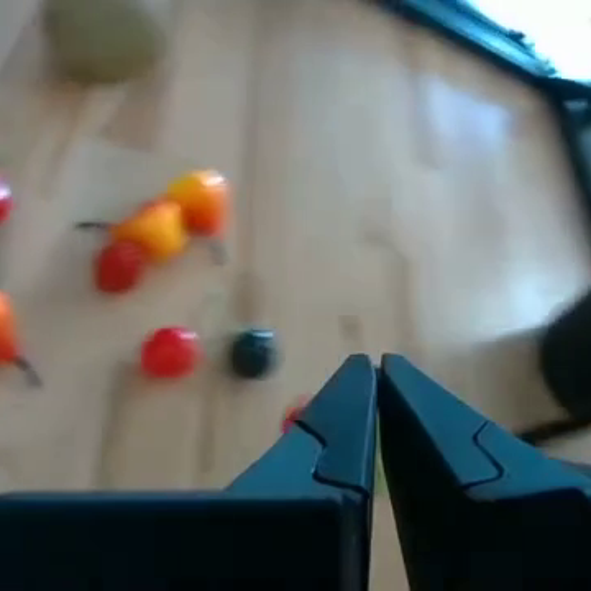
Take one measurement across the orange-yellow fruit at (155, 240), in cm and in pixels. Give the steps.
Physical size ≈ 2.6 cm
Edges: (140, 210), (164, 258)
Apparent size = √((164 − 140)² + (258 − 210)²) = 54 px
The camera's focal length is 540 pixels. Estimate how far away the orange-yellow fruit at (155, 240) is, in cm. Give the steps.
Depth = focal length × physical size ÷ apparent size = 540 × 2.6 ÷ 54 = 26.0 cm
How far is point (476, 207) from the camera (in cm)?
44.1
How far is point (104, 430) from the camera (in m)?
0.227
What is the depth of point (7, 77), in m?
0.284
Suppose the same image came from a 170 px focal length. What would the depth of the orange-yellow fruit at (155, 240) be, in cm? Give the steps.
Depth = focal length × physical size ÷ apparent size = 170 × 2.6 ÷ 54 = 8.2 cm
